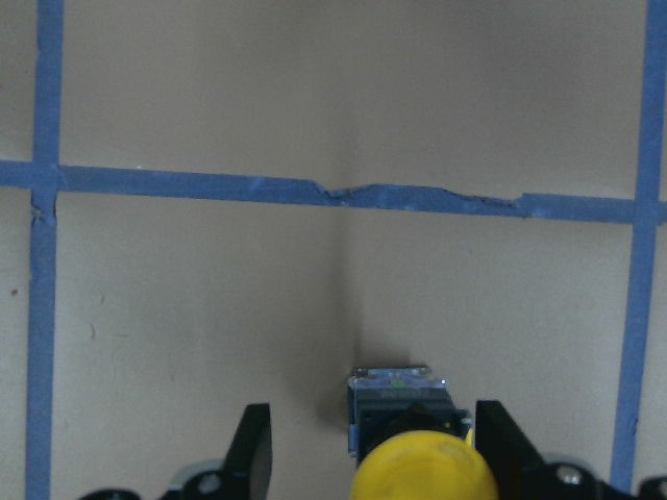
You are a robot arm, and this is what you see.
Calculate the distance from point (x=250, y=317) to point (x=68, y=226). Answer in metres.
The segment joining point (x=250, y=317) and point (x=68, y=226) has a length of 0.080 m.
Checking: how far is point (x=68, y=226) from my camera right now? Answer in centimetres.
The estimated depth of point (x=68, y=226) from the camera is 19.0 cm.
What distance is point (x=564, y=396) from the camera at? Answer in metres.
In this image, the depth of point (x=564, y=396) is roughly 0.199 m.
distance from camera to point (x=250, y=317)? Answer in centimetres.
The depth of point (x=250, y=317) is 19.4 cm.
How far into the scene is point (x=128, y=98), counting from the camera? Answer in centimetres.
Looking through the camera, point (x=128, y=98) is about 18.7 cm away.
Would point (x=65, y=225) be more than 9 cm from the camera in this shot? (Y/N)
Y.
